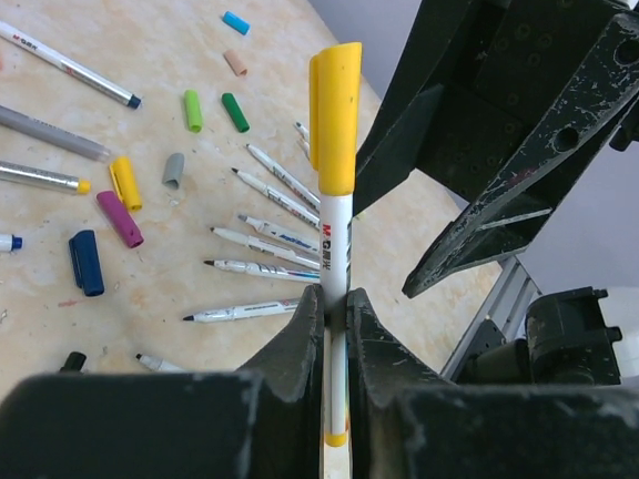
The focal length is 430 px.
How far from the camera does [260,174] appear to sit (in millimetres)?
421

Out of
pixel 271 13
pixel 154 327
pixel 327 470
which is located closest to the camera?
pixel 327 470

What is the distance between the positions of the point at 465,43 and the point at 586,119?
2.47 inches

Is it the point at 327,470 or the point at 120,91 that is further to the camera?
the point at 120,91

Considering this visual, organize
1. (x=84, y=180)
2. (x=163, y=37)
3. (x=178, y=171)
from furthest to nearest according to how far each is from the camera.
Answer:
(x=163, y=37) > (x=178, y=171) > (x=84, y=180)

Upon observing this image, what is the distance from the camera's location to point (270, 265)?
36.2cm

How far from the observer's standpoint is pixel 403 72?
0.593ft

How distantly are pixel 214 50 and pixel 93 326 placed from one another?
336 mm

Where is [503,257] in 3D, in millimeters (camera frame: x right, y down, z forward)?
(86, 9, 200)

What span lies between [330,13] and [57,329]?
0.679 m

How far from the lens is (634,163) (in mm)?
581

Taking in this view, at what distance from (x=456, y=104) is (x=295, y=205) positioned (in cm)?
23.5

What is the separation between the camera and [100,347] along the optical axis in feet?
0.841

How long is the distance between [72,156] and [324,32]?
499 millimetres

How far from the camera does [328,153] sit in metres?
0.124

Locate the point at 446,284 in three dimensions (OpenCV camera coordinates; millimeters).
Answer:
(160, 56, 538)

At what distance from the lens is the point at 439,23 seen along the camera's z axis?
0.564ft

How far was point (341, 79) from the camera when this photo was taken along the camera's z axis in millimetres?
116

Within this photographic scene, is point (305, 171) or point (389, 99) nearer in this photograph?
point (389, 99)

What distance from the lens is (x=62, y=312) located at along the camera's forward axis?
0.831ft

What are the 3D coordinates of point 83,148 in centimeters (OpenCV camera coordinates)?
(-16.4, -6.4, 30.6)

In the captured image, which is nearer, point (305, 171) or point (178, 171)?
point (178, 171)

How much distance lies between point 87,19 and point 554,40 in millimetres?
381
